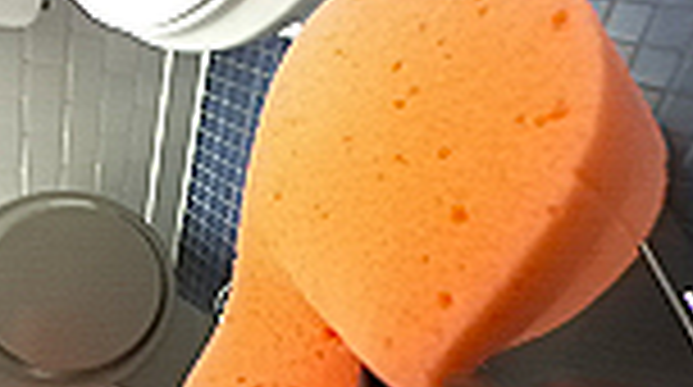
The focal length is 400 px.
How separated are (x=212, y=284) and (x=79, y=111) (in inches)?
22.48

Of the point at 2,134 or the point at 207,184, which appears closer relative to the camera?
the point at 2,134

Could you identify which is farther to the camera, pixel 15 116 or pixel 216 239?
pixel 216 239

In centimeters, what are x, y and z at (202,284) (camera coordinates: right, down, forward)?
(-43.5, 27.7, 119.2)

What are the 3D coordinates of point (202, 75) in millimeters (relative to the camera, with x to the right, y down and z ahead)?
(-398, -329, 1092)

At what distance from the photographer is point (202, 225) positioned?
1163 millimetres

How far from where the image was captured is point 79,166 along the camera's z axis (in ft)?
3.170

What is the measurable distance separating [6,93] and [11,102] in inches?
0.77

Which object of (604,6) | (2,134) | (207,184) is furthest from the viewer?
(207,184)

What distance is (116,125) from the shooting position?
0.998 m

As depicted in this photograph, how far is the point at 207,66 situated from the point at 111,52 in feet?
0.761

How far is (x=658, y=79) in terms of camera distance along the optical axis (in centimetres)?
54.9

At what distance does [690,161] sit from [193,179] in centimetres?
110.5

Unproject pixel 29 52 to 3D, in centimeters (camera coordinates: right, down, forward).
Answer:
(-66.6, -29.8, 81.4)

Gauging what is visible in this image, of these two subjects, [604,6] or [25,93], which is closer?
[604,6]

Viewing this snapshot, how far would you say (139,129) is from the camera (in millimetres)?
1044

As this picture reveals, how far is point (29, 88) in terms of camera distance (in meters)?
0.835

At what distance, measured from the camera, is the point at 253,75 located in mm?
985

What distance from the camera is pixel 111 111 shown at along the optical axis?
975 mm

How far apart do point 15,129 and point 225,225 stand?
1.693ft

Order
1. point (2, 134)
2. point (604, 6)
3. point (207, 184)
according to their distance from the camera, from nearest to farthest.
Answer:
point (604, 6) → point (2, 134) → point (207, 184)

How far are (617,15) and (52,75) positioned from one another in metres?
1.071

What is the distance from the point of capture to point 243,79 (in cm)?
100.4
